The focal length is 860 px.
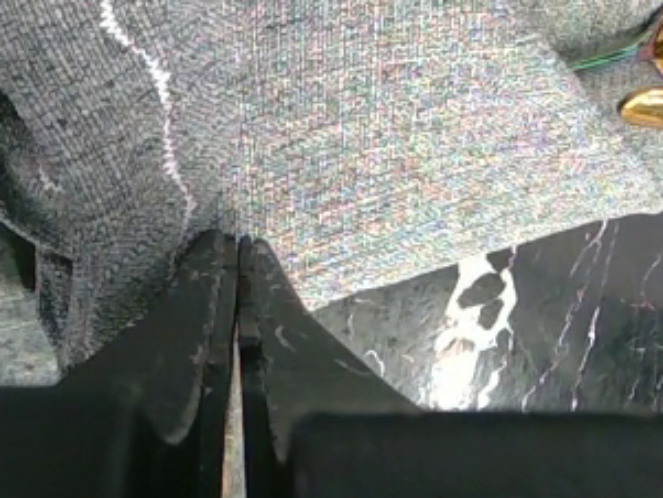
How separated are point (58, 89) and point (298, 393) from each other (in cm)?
5.8

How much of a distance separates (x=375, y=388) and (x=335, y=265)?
81 millimetres

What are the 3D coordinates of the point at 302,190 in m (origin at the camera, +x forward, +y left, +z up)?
(0.154, 0.005, 0.011)

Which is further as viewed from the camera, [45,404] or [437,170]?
[437,170]

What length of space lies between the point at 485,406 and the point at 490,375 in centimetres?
1.2

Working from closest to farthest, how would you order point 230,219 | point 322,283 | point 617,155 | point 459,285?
point 230,219, point 322,283, point 617,155, point 459,285

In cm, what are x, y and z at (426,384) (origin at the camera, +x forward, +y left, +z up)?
(25.2, -2.6, -3.8)

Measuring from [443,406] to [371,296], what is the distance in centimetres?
5.8

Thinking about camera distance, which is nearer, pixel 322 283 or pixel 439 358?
pixel 322 283

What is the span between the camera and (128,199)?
0.126m

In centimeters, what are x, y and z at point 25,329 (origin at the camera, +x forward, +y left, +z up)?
(16.9, 6.1, -1.6)

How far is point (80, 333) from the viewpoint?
0.139 m

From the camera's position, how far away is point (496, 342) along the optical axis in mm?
262

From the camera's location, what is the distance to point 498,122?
0.560 ft

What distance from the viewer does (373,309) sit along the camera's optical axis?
0.224 m

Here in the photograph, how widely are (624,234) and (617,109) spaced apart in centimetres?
7.1

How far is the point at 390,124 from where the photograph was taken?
0.158 meters

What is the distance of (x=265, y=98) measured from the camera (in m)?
0.141

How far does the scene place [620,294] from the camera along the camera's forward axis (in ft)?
0.940

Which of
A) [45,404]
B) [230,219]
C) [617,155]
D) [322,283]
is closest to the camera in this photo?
[45,404]

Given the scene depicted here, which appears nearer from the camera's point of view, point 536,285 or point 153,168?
point 153,168

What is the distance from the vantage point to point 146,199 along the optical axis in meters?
0.128
